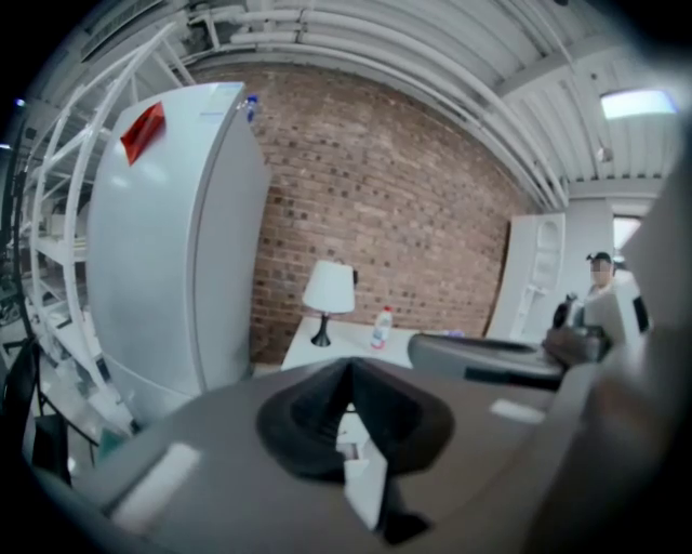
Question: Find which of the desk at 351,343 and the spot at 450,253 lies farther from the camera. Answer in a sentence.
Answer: Of the desk at 351,343 and the spot at 450,253, the more distant from the viewpoint is the spot at 450,253.

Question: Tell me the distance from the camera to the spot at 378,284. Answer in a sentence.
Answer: The depth at the spot at 378,284 is 101.3 cm.

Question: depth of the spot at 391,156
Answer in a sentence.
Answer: From the viewpoint of this photo, the spot at 391,156 is 89.1 cm away.

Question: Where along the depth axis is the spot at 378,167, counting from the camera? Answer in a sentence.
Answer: The distance between the camera and the spot at 378,167 comes out to 88.8 cm.

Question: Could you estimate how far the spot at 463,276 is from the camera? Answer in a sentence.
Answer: The distance between the lens and the spot at 463,276 is 116.8 cm.

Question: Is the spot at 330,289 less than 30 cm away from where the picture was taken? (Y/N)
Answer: N

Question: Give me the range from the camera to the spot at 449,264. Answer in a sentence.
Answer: The spot at 449,264 is at a depth of 111.4 cm.

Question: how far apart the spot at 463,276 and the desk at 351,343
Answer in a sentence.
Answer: The actual distance between the spot at 463,276 and the desk at 351,343 is close to 106.5 cm.

